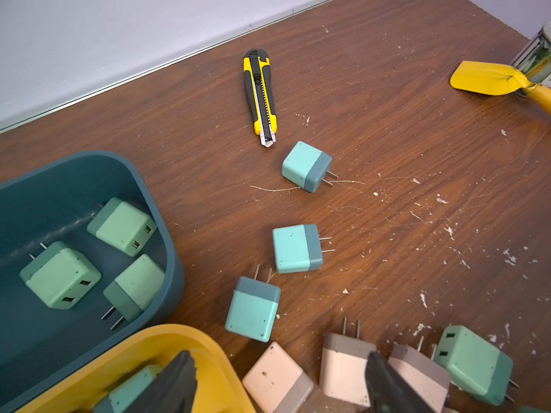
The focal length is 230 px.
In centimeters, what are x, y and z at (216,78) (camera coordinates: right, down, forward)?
(-8.9, -17.8, 36.5)

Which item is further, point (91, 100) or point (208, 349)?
point (91, 100)

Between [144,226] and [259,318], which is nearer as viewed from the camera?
[259,318]

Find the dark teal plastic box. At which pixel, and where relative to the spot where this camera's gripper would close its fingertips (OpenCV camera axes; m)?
(174, 264), offset (-0.077, -0.015, 0.083)

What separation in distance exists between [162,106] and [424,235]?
37.5cm

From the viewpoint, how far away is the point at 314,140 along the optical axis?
31.6 centimetres

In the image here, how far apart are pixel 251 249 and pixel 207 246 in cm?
4.7

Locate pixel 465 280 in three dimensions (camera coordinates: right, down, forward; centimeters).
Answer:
(20.3, 7.4, 24.1)

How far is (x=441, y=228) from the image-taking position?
266mm

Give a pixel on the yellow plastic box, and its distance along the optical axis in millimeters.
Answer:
(167, 332), 153 millimeters

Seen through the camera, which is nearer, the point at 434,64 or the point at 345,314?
the point at 345,314

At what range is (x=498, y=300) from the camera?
233 millimetres

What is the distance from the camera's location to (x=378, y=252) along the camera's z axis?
9.85 inches

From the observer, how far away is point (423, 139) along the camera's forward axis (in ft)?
1.067

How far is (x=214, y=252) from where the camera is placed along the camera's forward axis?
0.801ft

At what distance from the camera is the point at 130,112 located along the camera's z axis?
0.332 meters

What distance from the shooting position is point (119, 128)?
319 mm

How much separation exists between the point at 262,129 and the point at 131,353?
10.13 inches

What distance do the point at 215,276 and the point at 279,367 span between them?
101mm
